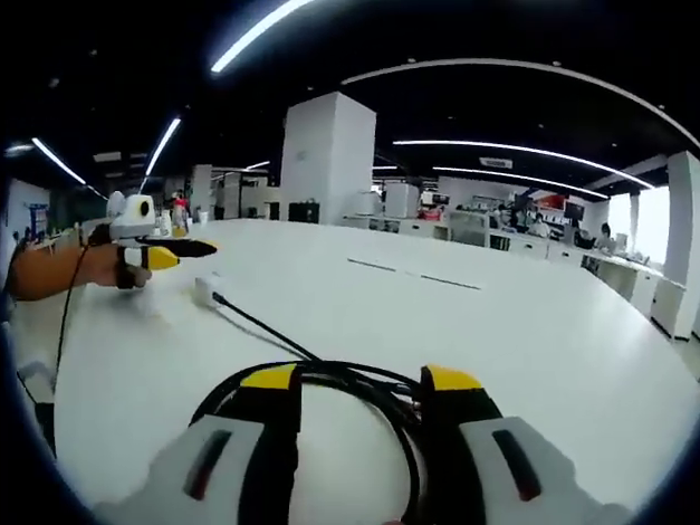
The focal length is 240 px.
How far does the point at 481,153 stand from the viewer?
4.769 metres

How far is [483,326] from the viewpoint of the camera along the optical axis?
0.805 ft

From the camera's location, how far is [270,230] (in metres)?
1.074

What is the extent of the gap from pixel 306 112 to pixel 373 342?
12.464 ft

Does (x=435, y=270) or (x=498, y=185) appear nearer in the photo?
(x=435, y=270)

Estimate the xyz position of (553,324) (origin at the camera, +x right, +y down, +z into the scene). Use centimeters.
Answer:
(28.5, 8.6, 23.1)

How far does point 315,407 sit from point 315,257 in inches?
17.53

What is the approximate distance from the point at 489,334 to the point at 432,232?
91.36 inches

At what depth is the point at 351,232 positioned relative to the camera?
108.3cm

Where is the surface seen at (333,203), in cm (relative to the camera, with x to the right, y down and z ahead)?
(-23.2, -80.2, 315.7)

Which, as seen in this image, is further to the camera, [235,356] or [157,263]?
[157,263]

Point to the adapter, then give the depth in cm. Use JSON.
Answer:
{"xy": [205, 290], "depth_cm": 27.6}

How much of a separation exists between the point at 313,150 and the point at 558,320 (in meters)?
3.441

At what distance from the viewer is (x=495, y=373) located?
16.1 cm

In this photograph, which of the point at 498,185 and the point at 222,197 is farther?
the point at 222,197

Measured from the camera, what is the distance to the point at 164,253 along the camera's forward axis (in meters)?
0.225

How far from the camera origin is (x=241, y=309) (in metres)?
0.270

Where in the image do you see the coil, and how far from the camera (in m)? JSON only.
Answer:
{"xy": [358, 380], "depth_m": 0.157}

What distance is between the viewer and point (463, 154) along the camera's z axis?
5.123 metres
